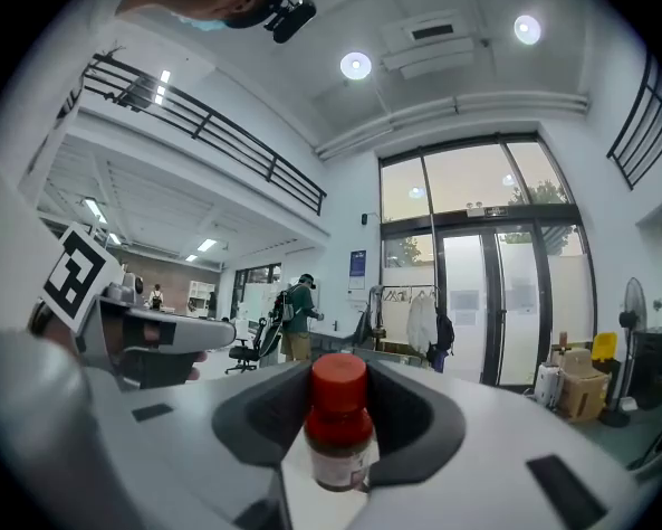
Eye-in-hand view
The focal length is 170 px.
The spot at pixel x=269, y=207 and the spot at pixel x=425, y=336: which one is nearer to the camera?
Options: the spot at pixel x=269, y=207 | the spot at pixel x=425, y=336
the spot at pixel x=425, y=336
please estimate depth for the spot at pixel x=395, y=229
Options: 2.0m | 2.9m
2.9m
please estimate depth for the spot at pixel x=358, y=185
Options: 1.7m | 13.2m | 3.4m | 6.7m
3.4m
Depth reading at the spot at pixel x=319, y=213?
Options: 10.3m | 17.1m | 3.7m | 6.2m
3.7m
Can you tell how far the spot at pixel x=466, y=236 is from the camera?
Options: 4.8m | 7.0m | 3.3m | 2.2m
2.2m
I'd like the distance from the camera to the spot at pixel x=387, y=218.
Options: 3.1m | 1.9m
3.1m
